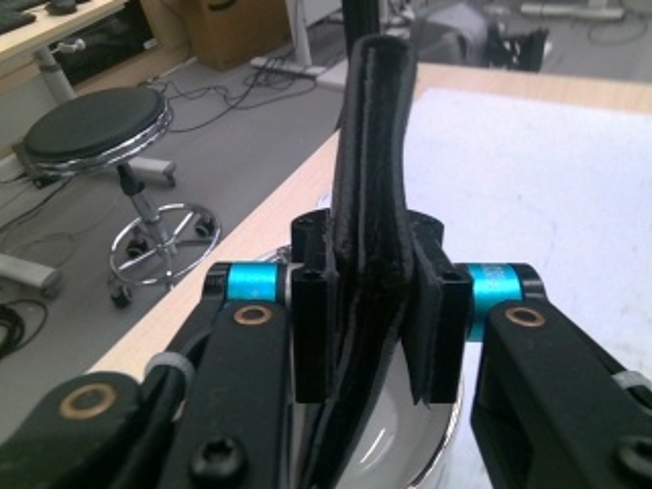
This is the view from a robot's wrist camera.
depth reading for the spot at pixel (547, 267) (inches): 13.2
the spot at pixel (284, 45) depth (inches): 101.6
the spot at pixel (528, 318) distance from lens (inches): 2.9
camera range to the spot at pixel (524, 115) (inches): 19.5
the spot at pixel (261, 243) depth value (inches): 16.6
